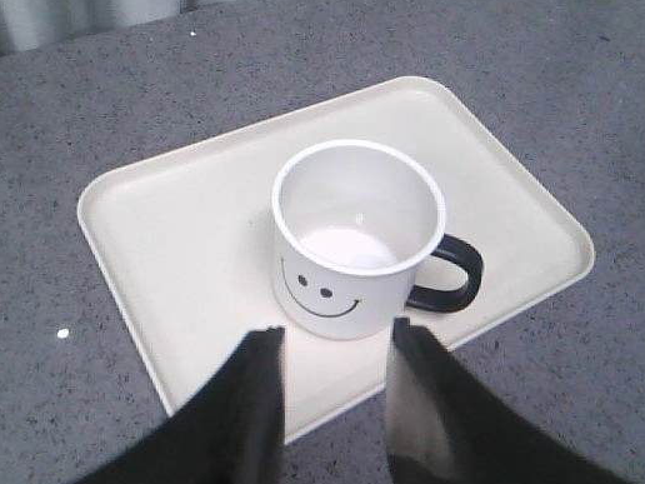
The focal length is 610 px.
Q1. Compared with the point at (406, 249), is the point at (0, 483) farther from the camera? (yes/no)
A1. No

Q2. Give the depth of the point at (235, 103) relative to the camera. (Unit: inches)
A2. 19.1 inches

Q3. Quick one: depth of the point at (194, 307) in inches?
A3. 14.8 inches

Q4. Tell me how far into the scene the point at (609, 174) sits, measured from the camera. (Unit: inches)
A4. 19.0 inches

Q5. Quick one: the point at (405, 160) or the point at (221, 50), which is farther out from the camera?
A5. The point at (221, 50)

